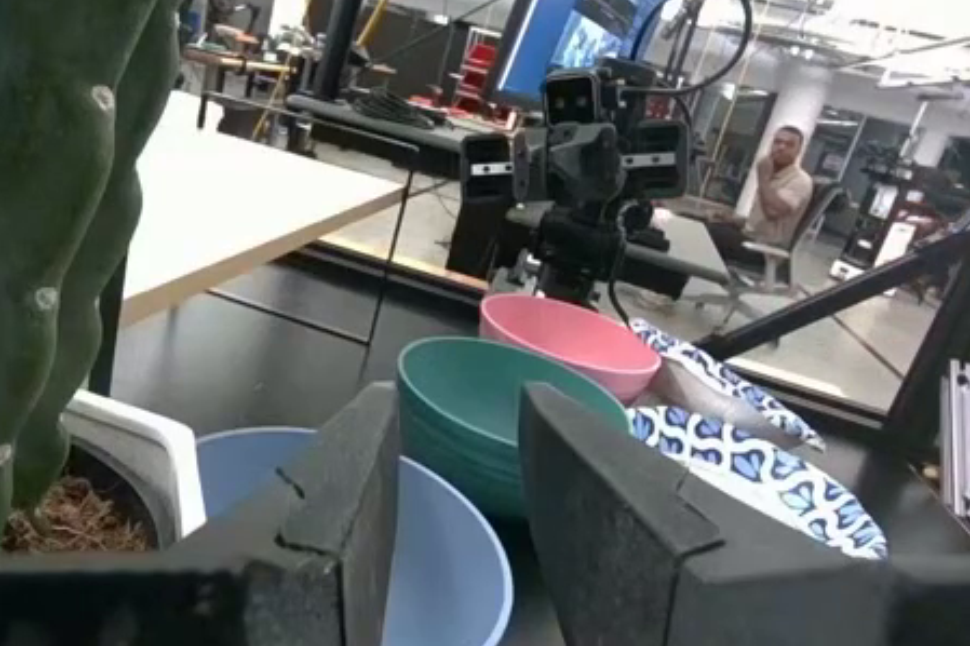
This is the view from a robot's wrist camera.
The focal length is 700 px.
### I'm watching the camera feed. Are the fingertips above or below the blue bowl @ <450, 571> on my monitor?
In the shot, the fingertips are above the blue bowl @ <450, 571>.

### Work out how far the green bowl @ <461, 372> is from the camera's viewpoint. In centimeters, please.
In camera coordinates, the green bowl @ <461, 372> has a depth of 49.3 centimeters.

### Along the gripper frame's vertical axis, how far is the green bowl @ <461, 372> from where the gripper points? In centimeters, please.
In the end effector's frame, the vertical correction needed to align with the green bowl @ <461, 372> is 16.7 centimeters down.

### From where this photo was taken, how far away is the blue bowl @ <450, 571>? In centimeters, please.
In camera coordinates, the blue bowl @ <450, 571> has a depth of 29.9 centimeters.

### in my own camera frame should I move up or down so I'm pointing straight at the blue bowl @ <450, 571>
As shown by the wrist cam, the gripper reaches the blue bowl @ <450, 571> in aim by moving down.

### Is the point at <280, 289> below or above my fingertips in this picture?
The point at <280, 289> appears above the fingertips in the picture.

